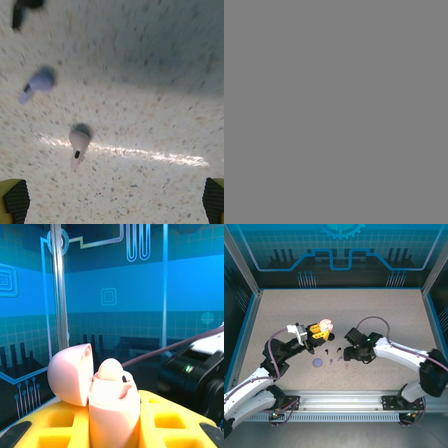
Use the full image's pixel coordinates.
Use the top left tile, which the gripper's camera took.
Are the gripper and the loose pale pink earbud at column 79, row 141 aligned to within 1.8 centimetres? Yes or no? no
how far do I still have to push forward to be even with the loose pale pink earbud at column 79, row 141 roughly 7.0 centimetres
